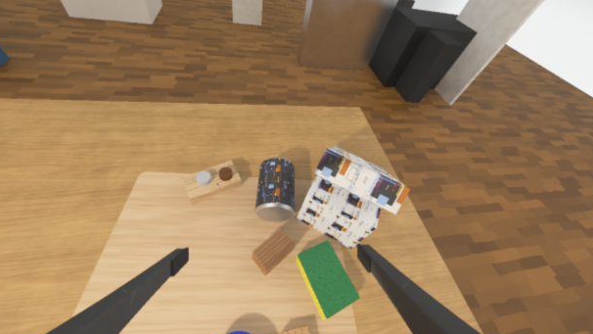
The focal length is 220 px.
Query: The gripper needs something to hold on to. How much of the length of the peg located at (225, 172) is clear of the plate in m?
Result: 0.012 meters
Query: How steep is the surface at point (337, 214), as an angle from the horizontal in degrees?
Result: 90 deg
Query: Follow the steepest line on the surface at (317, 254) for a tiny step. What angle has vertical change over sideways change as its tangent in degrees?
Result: 0 deg
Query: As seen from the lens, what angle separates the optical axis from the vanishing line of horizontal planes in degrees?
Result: 52 deg
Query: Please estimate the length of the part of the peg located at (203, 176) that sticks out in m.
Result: 0.012 meters
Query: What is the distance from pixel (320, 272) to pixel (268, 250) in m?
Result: 0.093 meters
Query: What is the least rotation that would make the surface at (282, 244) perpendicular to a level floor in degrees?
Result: 90 deg
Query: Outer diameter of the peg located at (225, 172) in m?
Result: 0.027 meters
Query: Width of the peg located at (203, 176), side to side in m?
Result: 0.027 meters
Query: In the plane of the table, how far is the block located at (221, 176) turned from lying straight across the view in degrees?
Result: 32 deg
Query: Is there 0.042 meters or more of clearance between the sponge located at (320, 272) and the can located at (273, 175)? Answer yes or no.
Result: yes
